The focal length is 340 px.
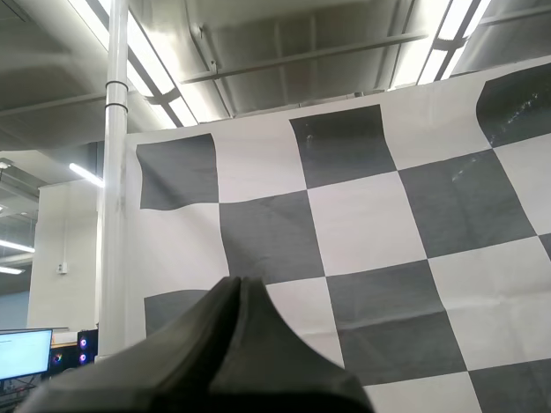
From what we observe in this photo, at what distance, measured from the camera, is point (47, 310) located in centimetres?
390.3

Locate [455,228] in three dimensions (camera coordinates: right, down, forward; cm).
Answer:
(27.6, 3.4, 52.0)

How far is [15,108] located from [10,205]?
2.524 metres

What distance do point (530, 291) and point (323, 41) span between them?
7.677 ft

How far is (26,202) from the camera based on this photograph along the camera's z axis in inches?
186.08

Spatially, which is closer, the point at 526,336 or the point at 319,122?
the point at 526,336

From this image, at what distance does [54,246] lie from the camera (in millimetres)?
4234

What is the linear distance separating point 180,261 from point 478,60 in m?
3.053

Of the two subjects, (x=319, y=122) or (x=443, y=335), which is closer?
(x=443, y=335)

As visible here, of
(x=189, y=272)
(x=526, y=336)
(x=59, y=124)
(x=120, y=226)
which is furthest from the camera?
(x=59, y=124)

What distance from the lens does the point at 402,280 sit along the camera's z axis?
20.01 inches

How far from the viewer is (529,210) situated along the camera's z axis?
0.502m

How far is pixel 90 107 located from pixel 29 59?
56.1cm

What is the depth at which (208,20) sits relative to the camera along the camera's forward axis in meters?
2.171

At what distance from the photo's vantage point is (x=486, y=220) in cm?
51.3

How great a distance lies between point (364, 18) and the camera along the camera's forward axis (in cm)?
223.9

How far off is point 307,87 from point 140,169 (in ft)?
7.995

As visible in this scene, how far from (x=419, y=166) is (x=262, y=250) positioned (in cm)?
29.7

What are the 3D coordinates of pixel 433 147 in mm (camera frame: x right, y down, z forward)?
(269, -101, 578)

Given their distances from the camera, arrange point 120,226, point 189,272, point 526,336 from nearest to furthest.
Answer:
1. point 526,336
2. point 189,272
3. point 120,226

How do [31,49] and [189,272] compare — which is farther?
[31,49]

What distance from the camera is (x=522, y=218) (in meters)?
0.500

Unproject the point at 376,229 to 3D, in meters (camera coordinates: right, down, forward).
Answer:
(0.162, 0.037, 0.546)
